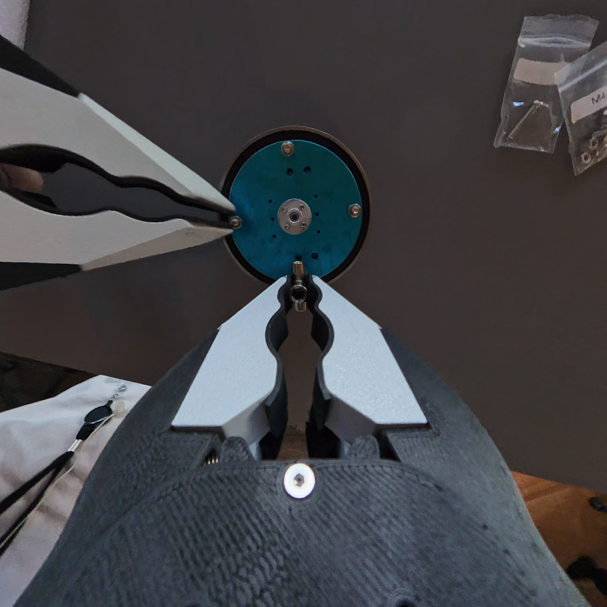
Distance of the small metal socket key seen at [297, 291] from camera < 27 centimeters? yes
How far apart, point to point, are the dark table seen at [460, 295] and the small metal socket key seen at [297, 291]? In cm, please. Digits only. 13.6
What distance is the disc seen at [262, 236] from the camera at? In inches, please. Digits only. 6.0
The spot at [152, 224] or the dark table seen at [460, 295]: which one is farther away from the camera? dark table seen at [460, 295]
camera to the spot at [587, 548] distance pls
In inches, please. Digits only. 78.3
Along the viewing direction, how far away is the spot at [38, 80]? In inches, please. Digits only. 3.3
